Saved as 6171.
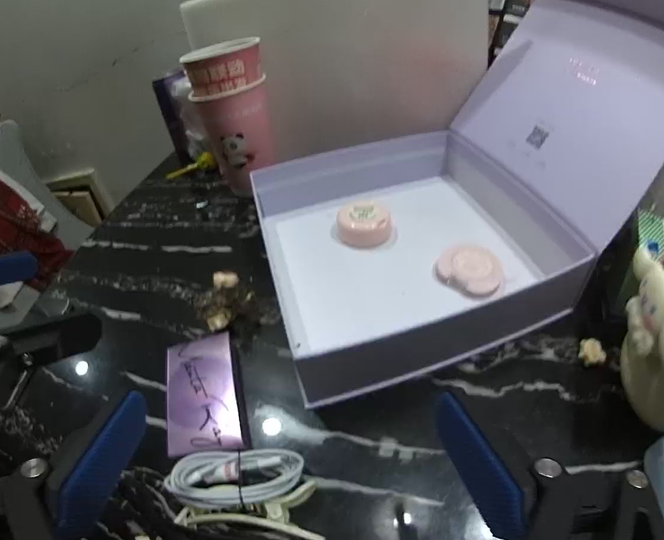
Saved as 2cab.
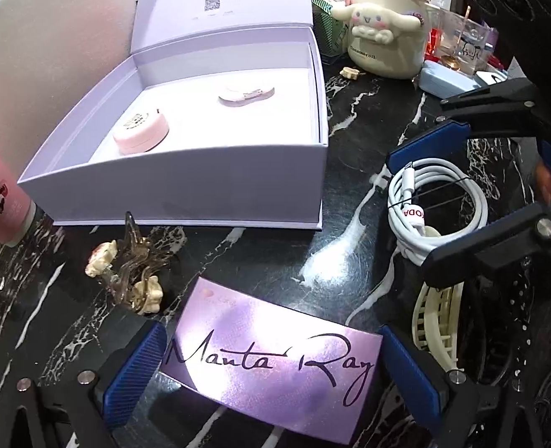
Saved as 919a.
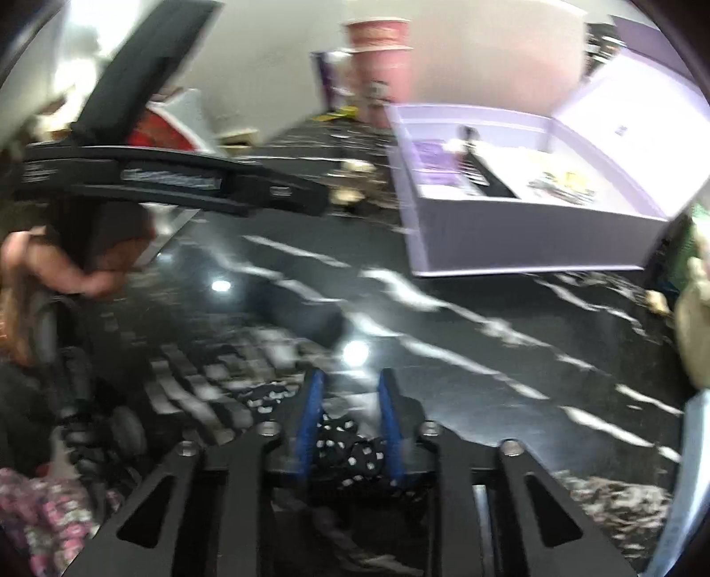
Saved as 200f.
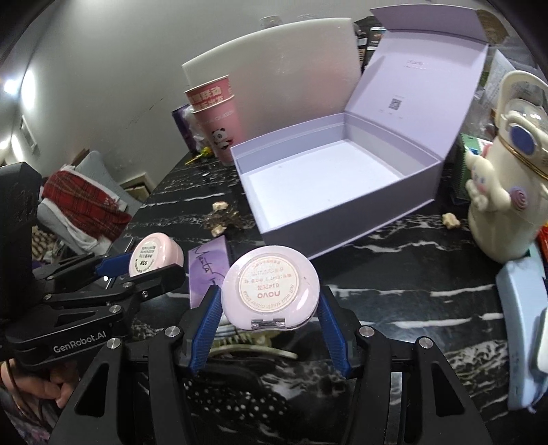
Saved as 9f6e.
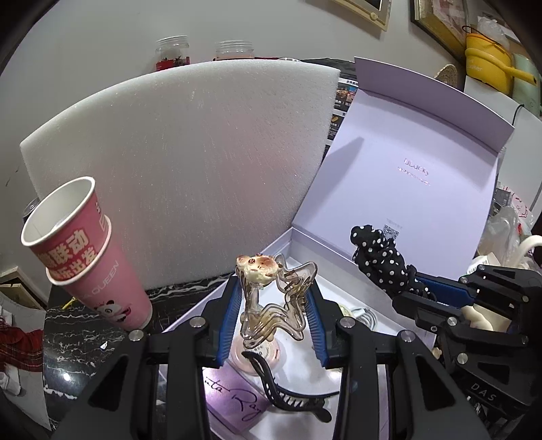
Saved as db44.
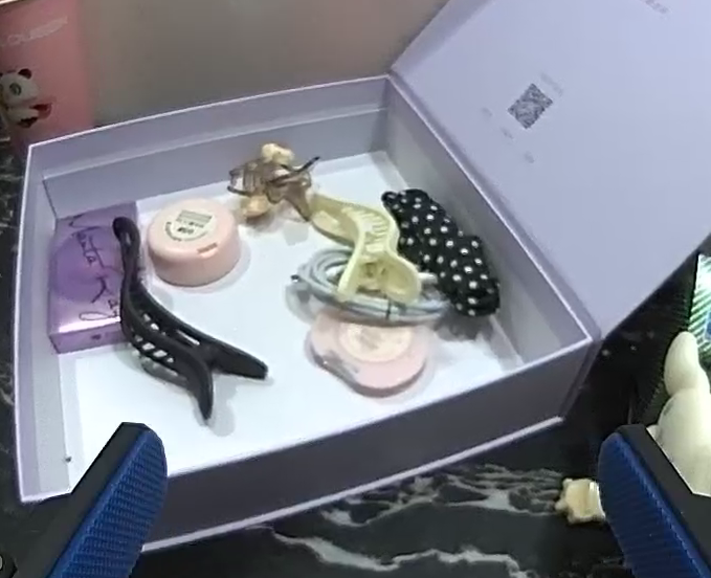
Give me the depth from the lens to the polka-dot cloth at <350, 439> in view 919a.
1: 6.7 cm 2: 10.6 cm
2
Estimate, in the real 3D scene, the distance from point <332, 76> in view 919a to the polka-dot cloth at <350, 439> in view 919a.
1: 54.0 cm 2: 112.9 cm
1
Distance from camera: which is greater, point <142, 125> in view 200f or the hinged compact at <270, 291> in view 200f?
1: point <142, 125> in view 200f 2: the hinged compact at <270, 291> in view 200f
1
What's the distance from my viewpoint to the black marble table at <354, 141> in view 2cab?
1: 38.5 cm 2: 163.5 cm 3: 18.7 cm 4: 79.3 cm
3
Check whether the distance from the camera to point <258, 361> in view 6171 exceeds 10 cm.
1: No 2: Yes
2
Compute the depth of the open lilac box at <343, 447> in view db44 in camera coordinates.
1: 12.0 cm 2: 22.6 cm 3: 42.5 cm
2
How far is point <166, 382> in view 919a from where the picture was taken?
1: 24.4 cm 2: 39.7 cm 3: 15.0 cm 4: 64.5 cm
3
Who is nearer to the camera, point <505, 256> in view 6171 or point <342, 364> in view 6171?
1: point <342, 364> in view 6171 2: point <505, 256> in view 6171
1
